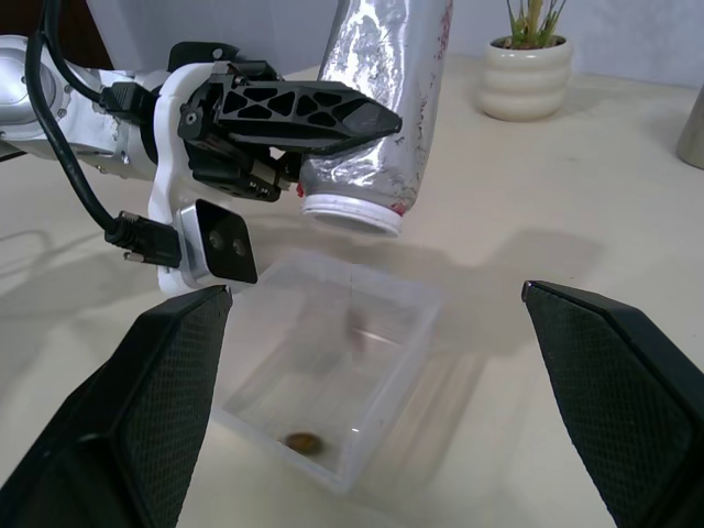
Point <474, 363> vs point <332, 487>: is the first one nearer the camera? Write 1 for yes and 0 for no. 0
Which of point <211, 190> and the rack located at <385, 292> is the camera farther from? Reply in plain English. This image doesn't seem to have a rack in it.
Depth check: is the box located at <331, 375> in front of point <430, 30> from the camera's point of view? Write 1 for yes and 0 for no. 0
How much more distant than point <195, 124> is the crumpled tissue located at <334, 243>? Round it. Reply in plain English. There isn't a crumpled tissue in this view.
From this vantage point, how far off is point <354, 53>? Round it. Reply in plain English. From the viewpoint of this photo, point <354, 53> is 18 centimeters away.
